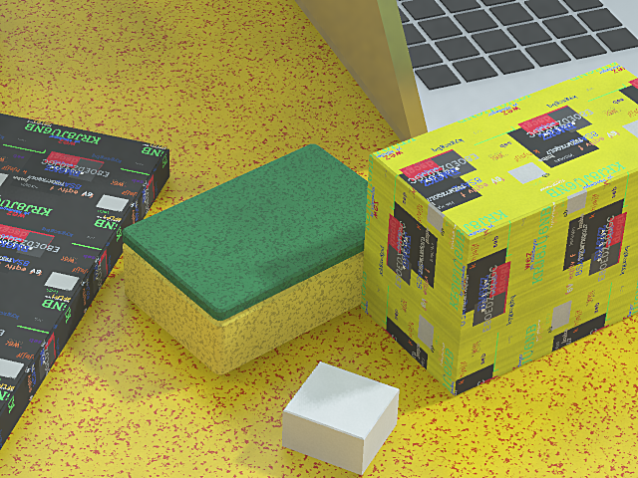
> I'd like the distance from the camera to the sponge seen at (252,258).
Estimated at 0.764 m.
> How far is the sponge seen at (252,258) located from the box seen at (507,229)?
Roughly 0.105 m in a straight line.
> Say the depth of the block seen at (340,417).
0.717 m or so.
> Camera distance of the box seen at (507,229)?
That's 0.717 m.
> Need depth of the spot at (360,238) from the camera.
Estimated at 0.775 m.
> The spot at (469,435) — depth?
0.739 m or so.
> The block seen at (340,417) is how far from the spot at (403,188)?
I'd say 0.089 m.
> Which lies at a shorter distance from the camera: the spot at (403,188) or the spot at (164,101)?
The spot at (403,188) is nearer the lens.
